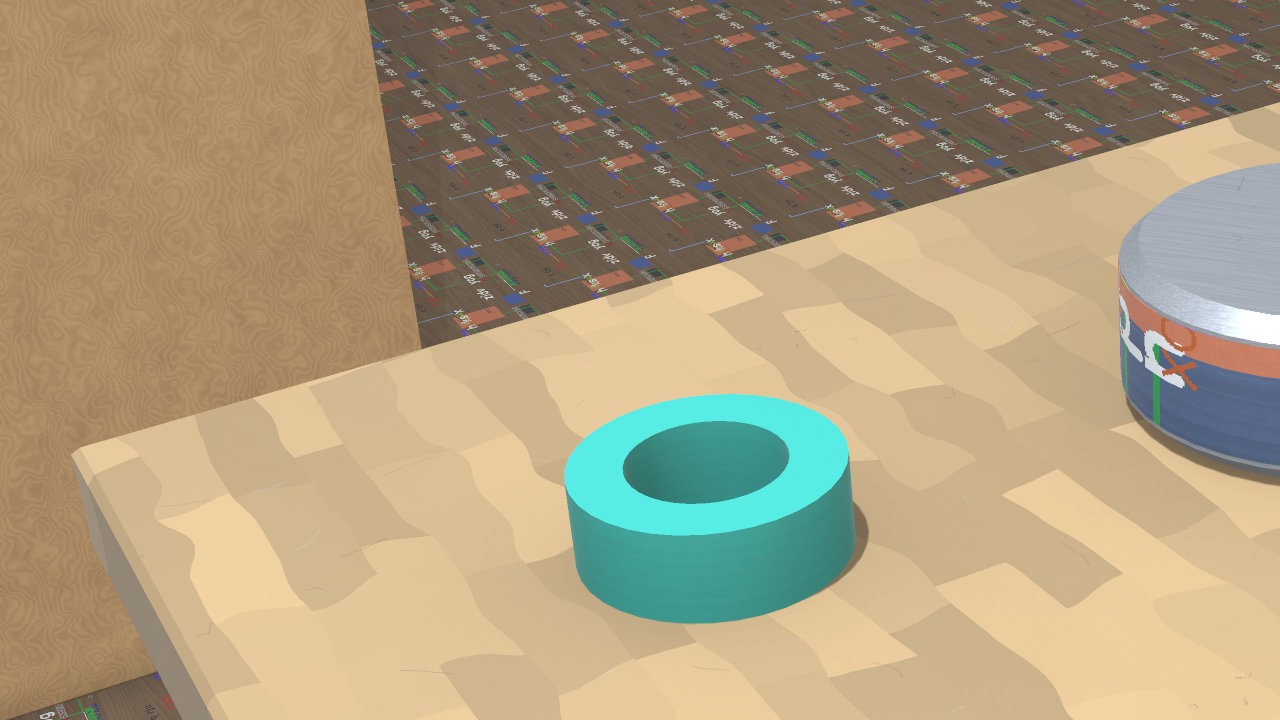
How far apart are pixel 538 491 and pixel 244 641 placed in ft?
0.236

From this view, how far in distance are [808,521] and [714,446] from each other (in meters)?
0.040

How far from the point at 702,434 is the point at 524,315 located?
2286 millimetres

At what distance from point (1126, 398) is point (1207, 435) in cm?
3.5

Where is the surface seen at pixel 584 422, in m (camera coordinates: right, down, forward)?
(-0.012, 0.013, 0.534)

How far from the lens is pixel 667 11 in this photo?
3.650m

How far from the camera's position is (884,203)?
2.940 meters

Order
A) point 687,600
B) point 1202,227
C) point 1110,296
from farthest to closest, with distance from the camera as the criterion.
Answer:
point 1110,296, point 1202,227, point 687,600

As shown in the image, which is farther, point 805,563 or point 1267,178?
point 1267,178

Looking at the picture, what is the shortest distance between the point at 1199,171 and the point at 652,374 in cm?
16.0

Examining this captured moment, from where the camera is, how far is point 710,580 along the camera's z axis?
45.4cm

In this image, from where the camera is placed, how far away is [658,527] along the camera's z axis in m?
0.453

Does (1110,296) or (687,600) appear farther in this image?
(1110,296)

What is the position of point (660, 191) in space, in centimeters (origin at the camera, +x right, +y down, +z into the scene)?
(2.5, -20.7, 304.6)

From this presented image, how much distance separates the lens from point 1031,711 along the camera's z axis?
42.3 cm

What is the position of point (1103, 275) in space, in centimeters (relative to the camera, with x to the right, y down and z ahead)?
(10.7, -1.9, 57.1)

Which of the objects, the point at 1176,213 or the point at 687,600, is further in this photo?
the point at 1176,213

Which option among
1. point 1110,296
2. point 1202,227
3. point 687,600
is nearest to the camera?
point 687,600

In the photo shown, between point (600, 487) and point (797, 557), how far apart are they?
0.040 m

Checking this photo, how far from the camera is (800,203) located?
116.81 inches

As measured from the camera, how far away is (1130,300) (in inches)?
19.49

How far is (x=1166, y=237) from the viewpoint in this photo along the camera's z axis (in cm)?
50.3

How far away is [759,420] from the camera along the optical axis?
1.594ft
